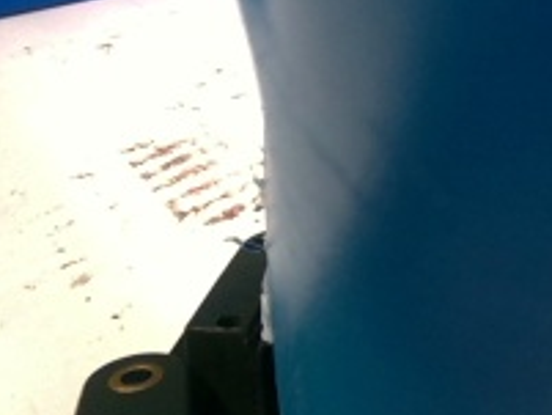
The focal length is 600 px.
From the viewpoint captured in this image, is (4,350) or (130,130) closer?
(4,350)

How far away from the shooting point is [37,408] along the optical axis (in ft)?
0.57

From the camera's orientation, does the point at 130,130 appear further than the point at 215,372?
Yes

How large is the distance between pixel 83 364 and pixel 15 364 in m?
0.02

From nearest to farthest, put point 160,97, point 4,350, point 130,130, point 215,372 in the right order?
point 215,372 → point 4,350 → point 130,130 → point 160,97

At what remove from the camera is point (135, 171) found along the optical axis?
0.26 m

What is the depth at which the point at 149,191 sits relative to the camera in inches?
9.91

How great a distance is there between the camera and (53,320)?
7.91 inches

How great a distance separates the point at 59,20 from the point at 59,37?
27 mm

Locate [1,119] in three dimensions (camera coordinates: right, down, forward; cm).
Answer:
(-12.4, -4.0, 30.7)

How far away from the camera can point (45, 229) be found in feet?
0.78

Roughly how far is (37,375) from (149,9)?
0.29 metres

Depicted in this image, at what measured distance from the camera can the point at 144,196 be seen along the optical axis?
24.9 cm

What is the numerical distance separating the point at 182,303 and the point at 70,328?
34 millimetres

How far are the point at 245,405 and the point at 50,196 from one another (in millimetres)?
193

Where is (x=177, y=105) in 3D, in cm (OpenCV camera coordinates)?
(-4.6, -4.9, 30.7)

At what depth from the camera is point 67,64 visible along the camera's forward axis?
35.3 centimetres

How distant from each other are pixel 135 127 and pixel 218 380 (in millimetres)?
225

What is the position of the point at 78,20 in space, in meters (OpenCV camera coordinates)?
(-0.118, -0.115, 0.403)

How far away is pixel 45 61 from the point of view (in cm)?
35.6

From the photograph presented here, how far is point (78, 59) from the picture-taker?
1.169ft

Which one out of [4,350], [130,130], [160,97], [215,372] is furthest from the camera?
[160,97]
